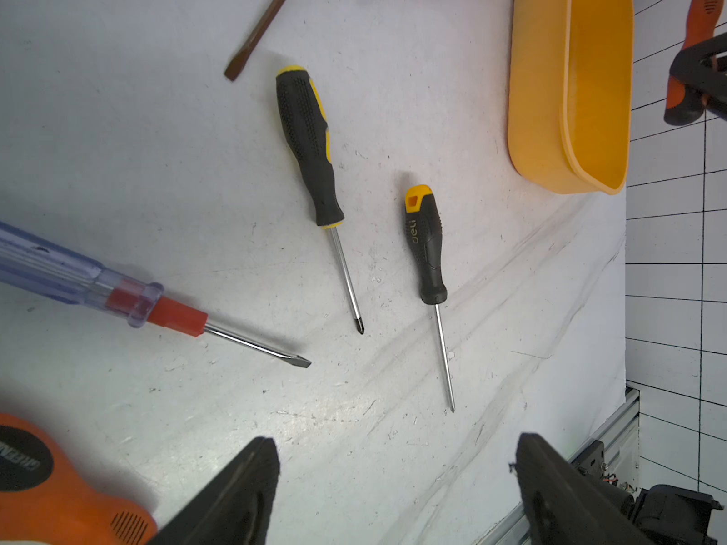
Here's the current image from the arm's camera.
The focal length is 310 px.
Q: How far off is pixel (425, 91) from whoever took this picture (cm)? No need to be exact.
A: 25 cm
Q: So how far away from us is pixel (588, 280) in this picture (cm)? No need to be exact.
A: 43 cm
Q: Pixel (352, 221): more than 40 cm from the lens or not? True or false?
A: false
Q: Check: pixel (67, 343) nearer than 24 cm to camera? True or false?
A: true
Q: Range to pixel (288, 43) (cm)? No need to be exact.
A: 19 cm
